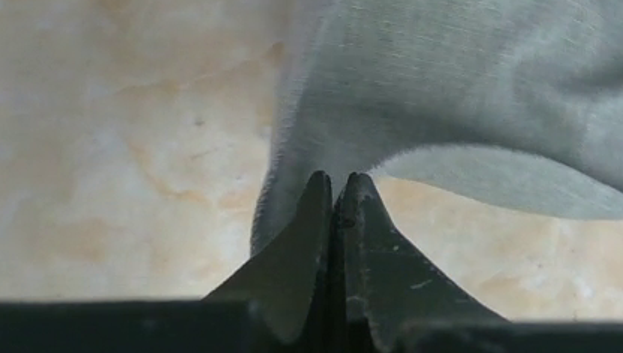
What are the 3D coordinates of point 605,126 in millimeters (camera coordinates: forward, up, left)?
(260, 21, -122)

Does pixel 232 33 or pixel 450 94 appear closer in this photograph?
pixel 232 33

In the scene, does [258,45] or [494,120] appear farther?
[494,120]

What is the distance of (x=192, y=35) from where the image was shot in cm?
21.3

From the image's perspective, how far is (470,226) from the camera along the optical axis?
0.881 feet

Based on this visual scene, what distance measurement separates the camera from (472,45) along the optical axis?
0.24 meters

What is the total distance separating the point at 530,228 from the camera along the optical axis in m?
0.28

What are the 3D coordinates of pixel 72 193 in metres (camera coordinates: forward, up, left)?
(0.213, -0.005, 0.077)

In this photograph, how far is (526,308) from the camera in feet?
0.95

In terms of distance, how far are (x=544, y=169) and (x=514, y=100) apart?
0.098ft

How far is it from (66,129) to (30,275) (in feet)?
0.16

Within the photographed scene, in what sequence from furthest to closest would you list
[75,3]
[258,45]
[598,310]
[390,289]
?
1. [598,310]
2. [258,45]
3. [75,3]
4. [390,289]

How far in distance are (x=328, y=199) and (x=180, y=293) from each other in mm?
124

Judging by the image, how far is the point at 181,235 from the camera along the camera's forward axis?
0.750ft

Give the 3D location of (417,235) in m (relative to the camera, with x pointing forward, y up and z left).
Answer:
(0.261, -0.023, -0.042)

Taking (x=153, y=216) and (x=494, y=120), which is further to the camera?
(x=494, y=120)

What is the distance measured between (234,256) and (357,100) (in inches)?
2.80

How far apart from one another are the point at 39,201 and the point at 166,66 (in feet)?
0.19

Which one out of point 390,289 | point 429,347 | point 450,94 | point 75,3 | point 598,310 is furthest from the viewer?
point 598,310

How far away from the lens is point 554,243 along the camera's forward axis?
0.29 metres

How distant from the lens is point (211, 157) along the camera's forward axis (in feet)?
0.74

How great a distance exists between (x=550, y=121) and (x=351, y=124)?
84 millimetres

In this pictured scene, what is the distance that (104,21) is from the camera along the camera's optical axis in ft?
0.67
